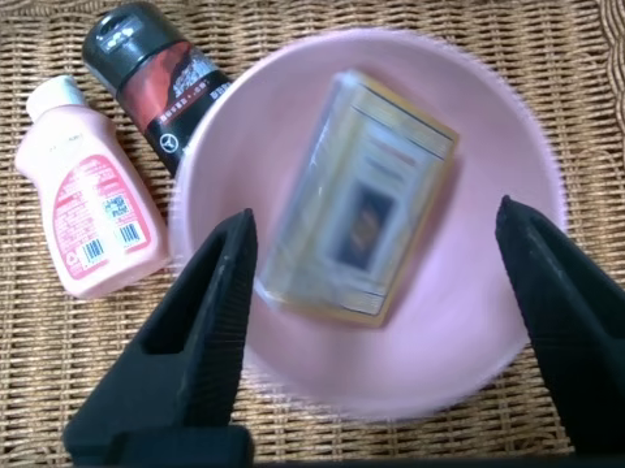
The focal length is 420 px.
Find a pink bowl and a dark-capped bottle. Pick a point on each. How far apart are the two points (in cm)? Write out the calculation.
Pink bowl: at (481, 312), depth ≈ 17.7 cm
Dark-capped bottle: at (156, 72), depth ≈ 19.7 cm
Offset in the image plane ≈ 18.2 cm
Depth offset = 19.7 − 17.7 = 2.0 cm
Distance = √(offset in the image plane² + depth offset²) = √(18.2² + 2.0²) = 18.3 cm
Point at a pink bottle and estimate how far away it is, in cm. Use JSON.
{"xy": [82, 189], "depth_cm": 20.2}
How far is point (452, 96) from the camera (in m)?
0.18
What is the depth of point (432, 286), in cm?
21.1
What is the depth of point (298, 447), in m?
0.21
